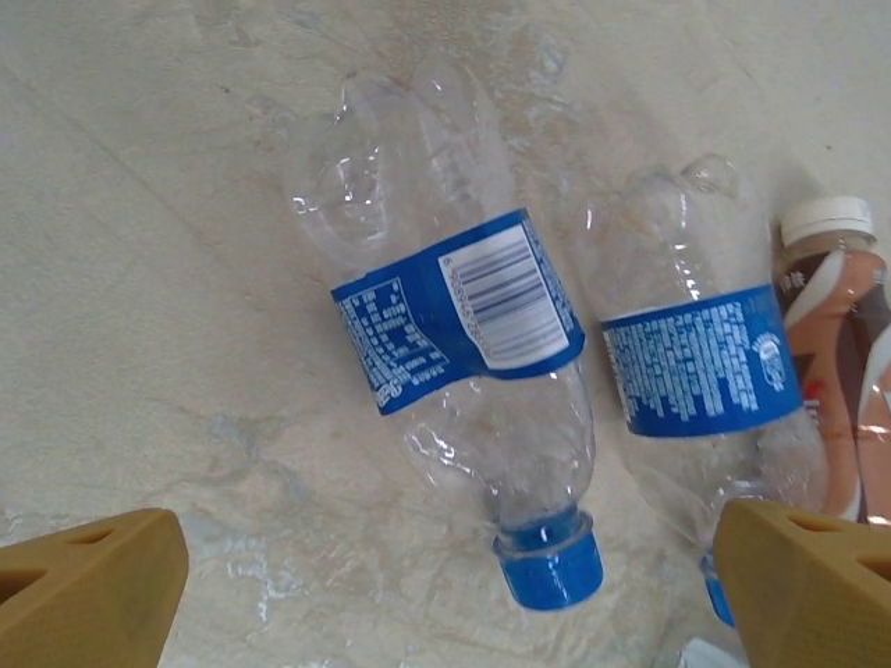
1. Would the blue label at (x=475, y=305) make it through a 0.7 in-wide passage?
nope
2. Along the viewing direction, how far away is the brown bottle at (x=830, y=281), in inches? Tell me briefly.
I'd estimate 8.6 in.
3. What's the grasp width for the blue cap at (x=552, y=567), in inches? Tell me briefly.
About 1.1 in.
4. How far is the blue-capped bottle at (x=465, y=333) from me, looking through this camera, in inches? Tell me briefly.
5.5 in or so.
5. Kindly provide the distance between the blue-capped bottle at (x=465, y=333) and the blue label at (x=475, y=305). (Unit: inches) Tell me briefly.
Close to 0.3 in.
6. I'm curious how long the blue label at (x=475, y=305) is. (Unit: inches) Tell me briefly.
I'd guess 2.3 in.
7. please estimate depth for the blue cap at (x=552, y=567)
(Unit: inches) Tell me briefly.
Maybe 6.2 in.
